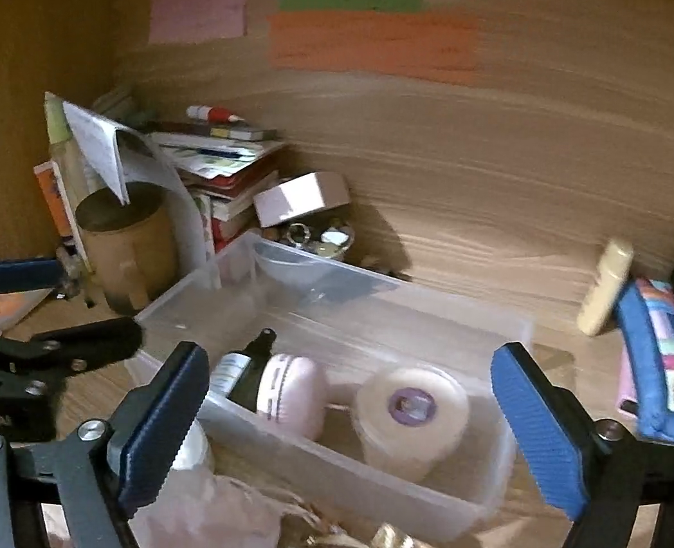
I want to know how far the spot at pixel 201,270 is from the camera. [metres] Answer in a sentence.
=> The depth is 0.306 metres.
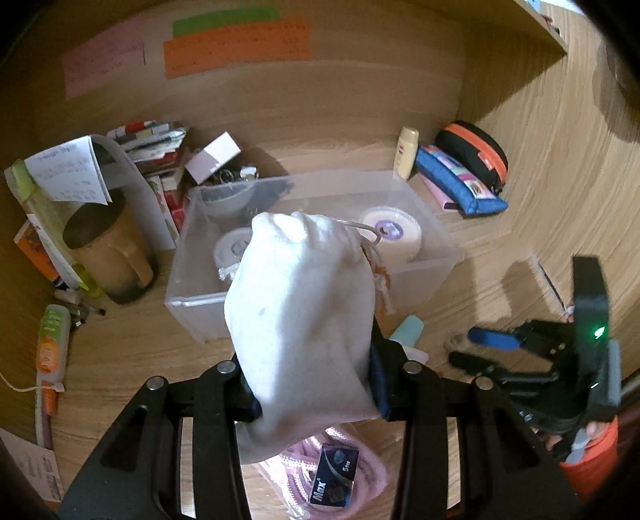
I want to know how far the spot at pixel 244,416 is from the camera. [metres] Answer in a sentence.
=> The depth is 0.062 metres.
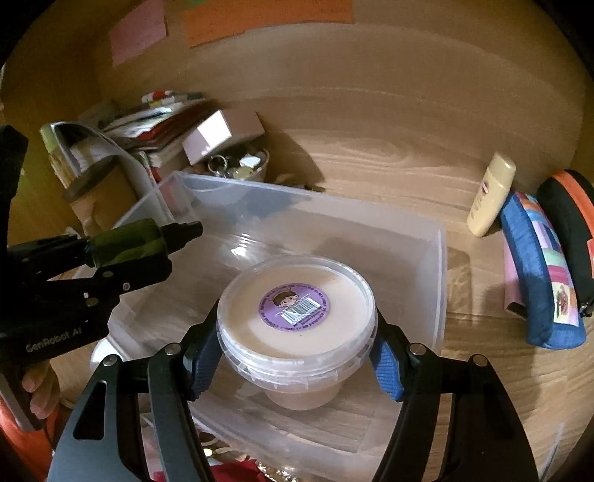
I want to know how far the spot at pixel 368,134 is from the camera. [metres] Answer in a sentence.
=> The depth is 0.228 metres.
